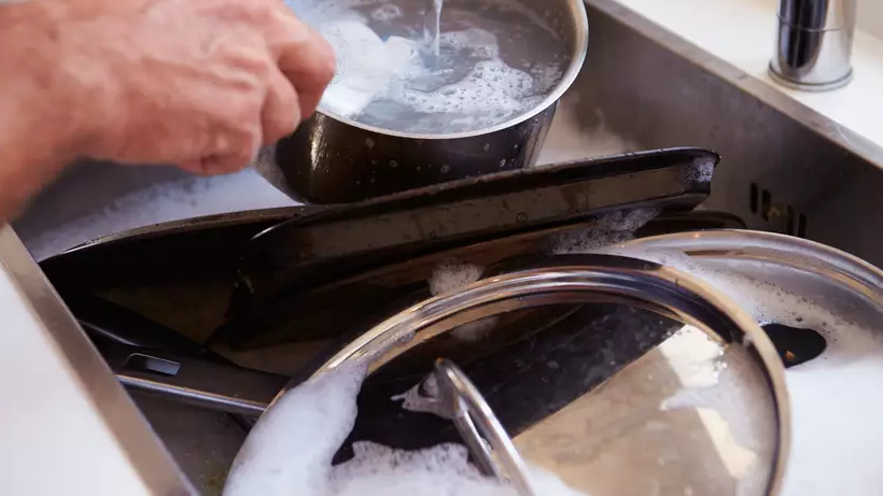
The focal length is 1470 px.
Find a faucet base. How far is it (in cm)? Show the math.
Pixel: (808, 85)
Edges: (768, 74), (852, 81)
Span in the image = √((852 - 768)² + (81 - 74)²) = 84 px
True span ≈ 4.6 cm
Depth = focal length · true span / span in the image = 1470 · 4.6 / 84 = 80.5 cm
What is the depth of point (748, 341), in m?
0.647
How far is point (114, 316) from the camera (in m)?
0.708
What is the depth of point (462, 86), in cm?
79.8
